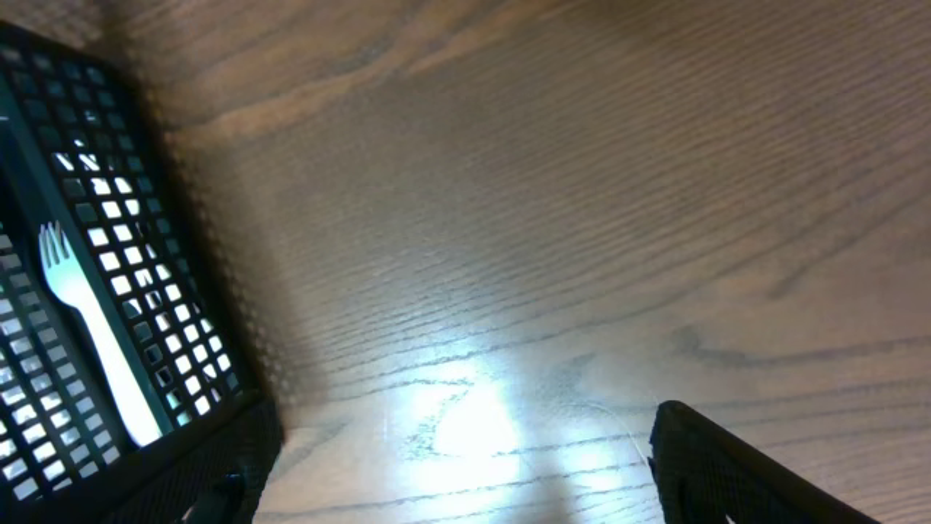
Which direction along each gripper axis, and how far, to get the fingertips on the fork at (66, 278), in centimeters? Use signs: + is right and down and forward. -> [-24.3, 5.8, 18.2]
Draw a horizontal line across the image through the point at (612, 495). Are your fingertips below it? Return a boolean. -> False
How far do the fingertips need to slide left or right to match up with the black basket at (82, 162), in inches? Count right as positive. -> -7.1
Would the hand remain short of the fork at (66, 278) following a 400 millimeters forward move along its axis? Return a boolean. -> False
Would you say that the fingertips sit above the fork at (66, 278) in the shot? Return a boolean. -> False
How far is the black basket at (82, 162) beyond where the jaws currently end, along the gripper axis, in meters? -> 0.148
